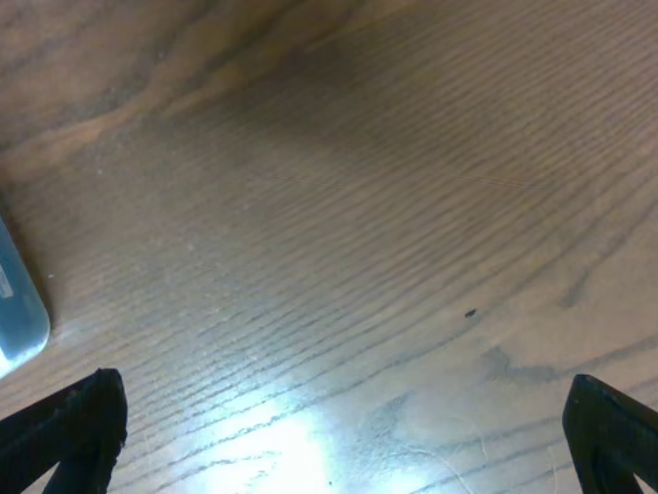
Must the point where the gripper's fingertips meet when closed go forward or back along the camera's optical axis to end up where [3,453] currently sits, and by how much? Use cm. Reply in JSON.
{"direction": "back", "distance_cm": 3.1}

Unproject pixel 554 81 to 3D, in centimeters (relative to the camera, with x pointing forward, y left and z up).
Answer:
(22.5, -11.7, 8.6)

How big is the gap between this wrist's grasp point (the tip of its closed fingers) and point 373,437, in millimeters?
158

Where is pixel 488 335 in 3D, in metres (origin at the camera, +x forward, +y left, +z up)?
(0.235, -0.086, -0.047)

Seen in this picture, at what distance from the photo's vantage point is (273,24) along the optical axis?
0.707 ft

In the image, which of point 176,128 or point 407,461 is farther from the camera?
point 407,461

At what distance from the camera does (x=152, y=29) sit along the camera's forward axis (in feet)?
0.70

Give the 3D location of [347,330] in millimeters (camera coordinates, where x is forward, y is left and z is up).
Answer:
(230, -10, -43)

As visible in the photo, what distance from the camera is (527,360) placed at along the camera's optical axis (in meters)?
0.24

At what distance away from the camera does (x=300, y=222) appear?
8.83 inches

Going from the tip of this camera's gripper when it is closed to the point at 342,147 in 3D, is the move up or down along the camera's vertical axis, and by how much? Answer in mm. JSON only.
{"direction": "up", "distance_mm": 84}

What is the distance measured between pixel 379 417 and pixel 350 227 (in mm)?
102

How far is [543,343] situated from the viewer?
0.777ft

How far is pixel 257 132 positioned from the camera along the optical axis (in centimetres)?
22.0

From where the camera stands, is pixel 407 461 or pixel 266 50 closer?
pixel 266 50

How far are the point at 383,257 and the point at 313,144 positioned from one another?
0.07 m

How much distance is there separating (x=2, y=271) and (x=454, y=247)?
21.4cm

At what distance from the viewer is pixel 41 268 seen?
22.0cm

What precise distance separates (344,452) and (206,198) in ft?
0.49

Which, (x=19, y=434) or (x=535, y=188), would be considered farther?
(x=535, y=188)

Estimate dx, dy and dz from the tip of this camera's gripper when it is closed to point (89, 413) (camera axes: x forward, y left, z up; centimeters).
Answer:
(-1.1, 4.8, 0.3)

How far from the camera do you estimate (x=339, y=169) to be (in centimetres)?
22.3

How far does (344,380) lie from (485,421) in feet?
0.27

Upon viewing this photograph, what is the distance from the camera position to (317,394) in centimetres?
23.2
